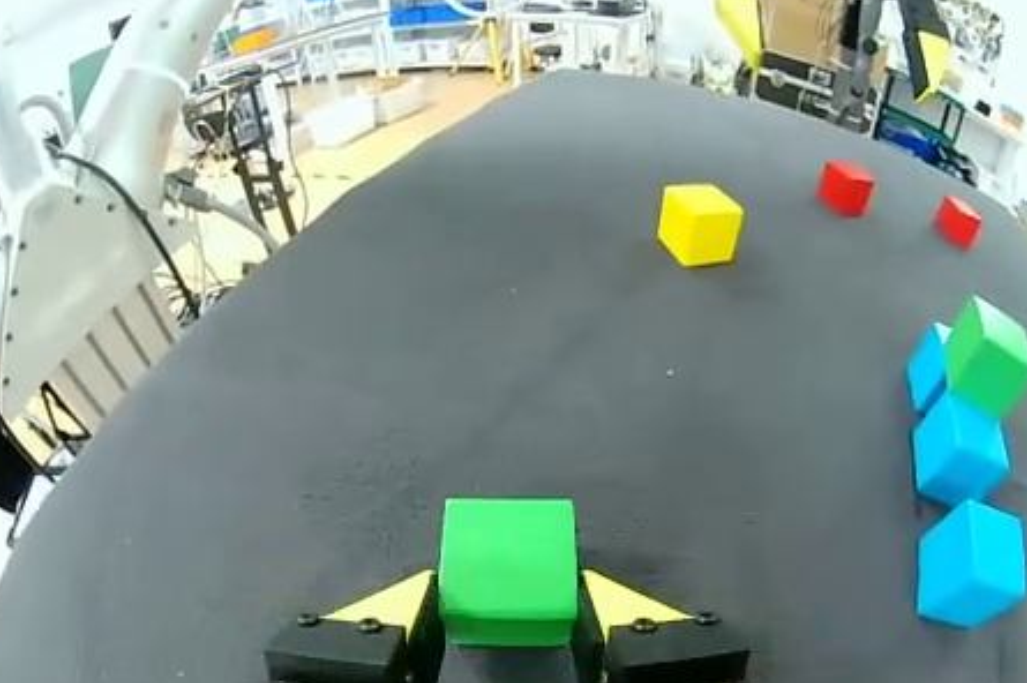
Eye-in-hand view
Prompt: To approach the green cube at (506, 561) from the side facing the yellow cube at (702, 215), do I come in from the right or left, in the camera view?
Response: Right.

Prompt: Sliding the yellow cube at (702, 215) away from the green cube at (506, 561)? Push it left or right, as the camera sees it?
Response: Right.

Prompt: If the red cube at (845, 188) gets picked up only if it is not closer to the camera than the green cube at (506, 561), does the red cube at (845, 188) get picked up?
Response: Yes.

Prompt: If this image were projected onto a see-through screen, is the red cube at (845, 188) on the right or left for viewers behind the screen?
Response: Left.

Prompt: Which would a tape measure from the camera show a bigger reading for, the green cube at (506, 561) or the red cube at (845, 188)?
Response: The red cube.

